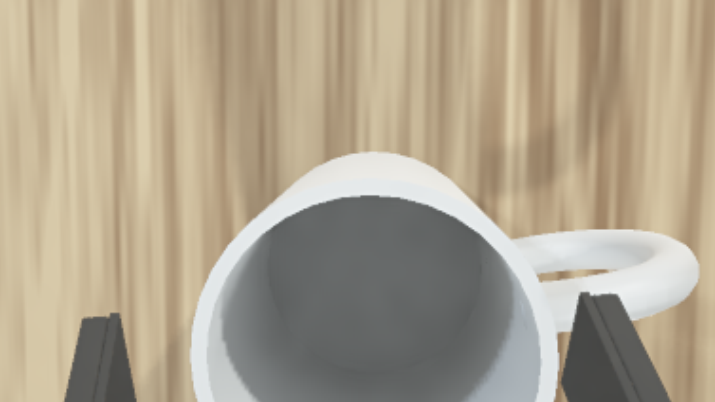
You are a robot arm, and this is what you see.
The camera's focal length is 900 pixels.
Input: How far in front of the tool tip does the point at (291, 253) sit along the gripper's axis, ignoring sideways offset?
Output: The point at (291, 253): 97 millimeters.
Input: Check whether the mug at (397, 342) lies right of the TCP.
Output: yes
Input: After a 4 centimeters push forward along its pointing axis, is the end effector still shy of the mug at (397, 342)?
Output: yes
